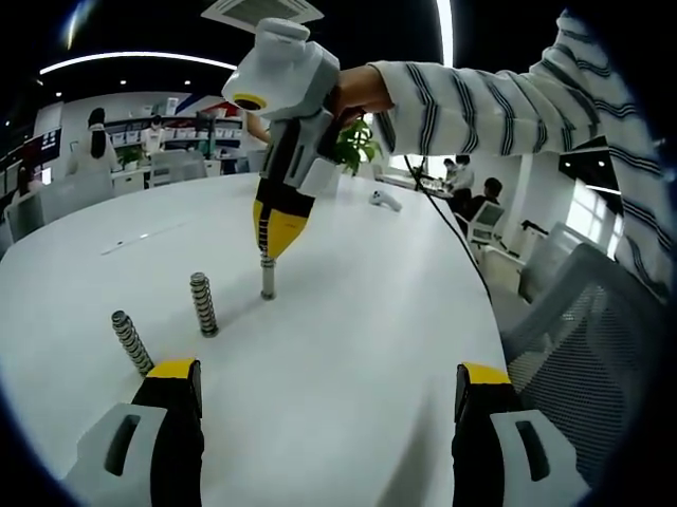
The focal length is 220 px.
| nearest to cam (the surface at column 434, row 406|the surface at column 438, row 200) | the surface at column 434, row 406 |
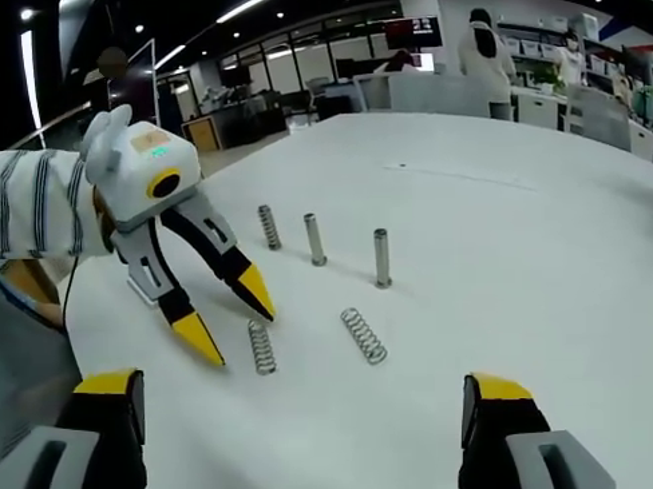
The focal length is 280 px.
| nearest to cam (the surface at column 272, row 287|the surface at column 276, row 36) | the surface at column 272, row 287 |
